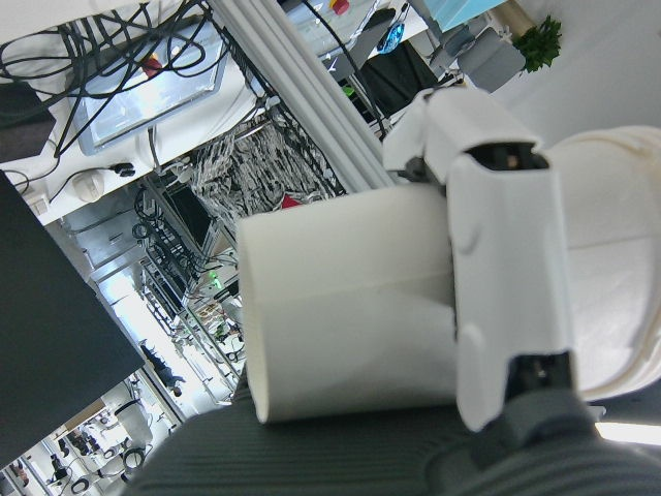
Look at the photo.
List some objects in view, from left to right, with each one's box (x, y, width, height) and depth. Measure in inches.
1. black flat panel: [0, 174, 143, 293], 22.3 in
2. black cable: [0, 0, 228, 157], 25.6 in
3. clear plastic box: [73, 23, 153, 132], 32.7 in

